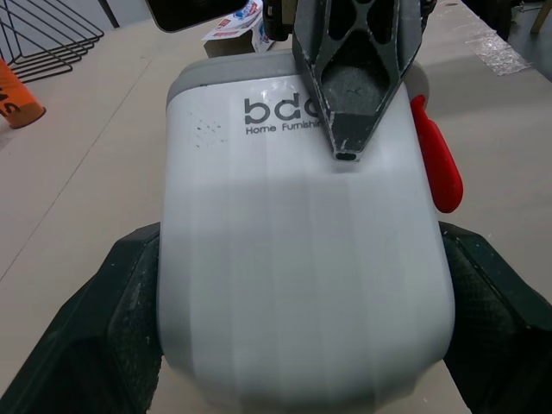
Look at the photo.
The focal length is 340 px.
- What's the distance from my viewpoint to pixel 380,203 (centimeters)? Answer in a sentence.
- I'd say 6.7 cm.
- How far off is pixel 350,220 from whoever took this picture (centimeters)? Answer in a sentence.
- Pixel 350,220 sits about 6.7 cm away.
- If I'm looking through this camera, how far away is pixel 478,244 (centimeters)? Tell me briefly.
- Somewhere near 7.1 cm.
